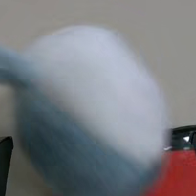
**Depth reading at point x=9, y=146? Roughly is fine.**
9 cm

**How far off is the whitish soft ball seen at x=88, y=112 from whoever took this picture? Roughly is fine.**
9 cm

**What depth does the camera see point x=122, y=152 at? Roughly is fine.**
9 cm

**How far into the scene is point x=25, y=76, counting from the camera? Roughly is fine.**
9 cm

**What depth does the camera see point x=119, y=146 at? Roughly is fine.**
9 cm

